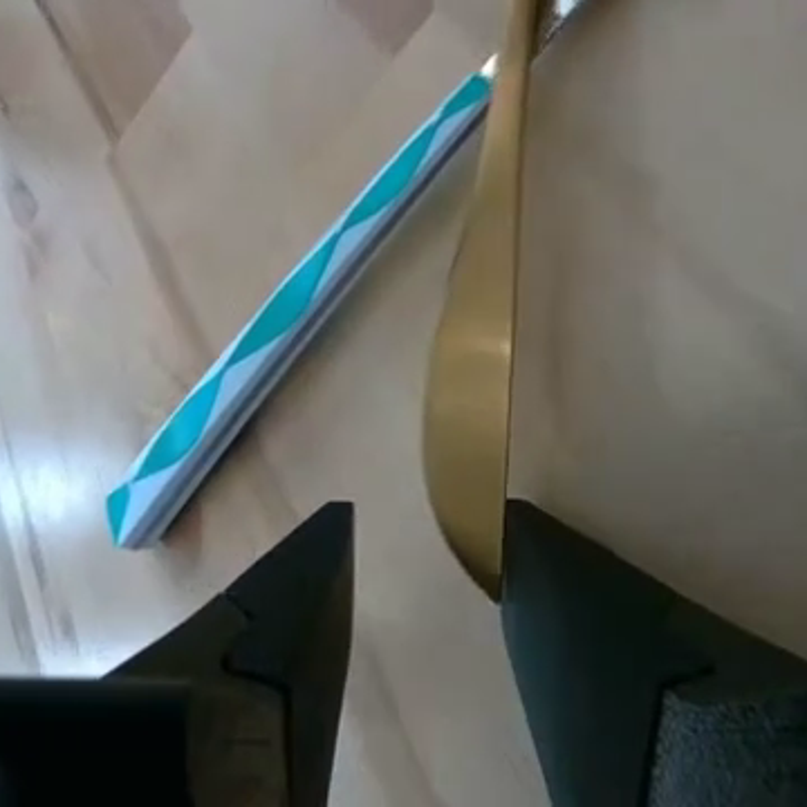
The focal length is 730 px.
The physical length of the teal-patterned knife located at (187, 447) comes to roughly 0.107 m.
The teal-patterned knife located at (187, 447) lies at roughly 0.134 m from the camera.
